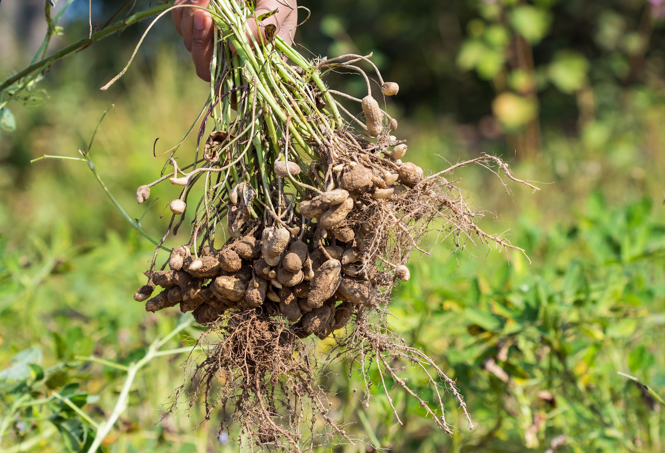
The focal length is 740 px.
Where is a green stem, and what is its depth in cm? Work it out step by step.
Position in the image: (130, 381)
Edges: (88, 452), (190, 317)
Apparent size = sqrt((190 - 88)^2 + (452 - 317)^2) = 169 px
Actual size: about 13.0 cm
Distance from the camera = focal length * actual size / apparent size = 740 * 13.0 / 169 = 56.9 cm
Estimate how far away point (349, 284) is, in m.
0.448
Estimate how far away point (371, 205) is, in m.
0.444
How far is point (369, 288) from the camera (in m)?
0.452
